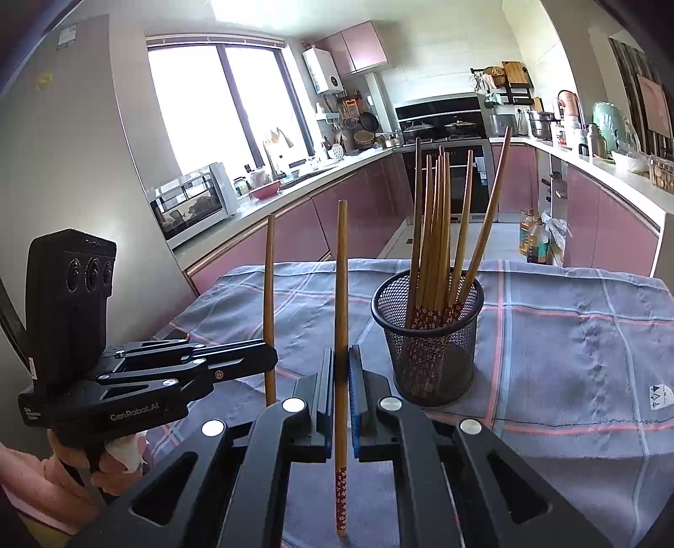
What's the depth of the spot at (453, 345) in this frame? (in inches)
6.7 in
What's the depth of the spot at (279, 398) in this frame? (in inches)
10.6 in
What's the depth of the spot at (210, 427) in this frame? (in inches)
2.6 in
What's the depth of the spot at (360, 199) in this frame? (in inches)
64.9 in
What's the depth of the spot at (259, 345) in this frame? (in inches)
6.0 in
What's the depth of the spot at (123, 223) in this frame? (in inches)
17.7 in
